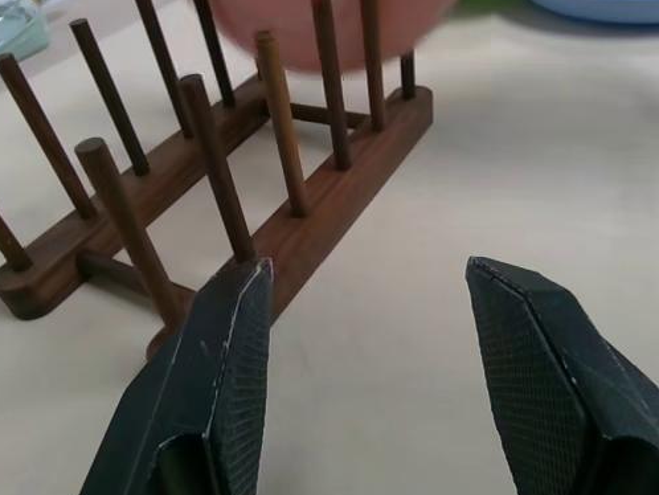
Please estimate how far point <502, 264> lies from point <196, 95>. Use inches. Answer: 4.0
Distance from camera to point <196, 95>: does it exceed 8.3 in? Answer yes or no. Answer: No
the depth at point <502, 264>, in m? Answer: 0.099
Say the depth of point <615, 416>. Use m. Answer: 0.062
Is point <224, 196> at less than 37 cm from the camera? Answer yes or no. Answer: Yes
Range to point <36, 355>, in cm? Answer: 20.6
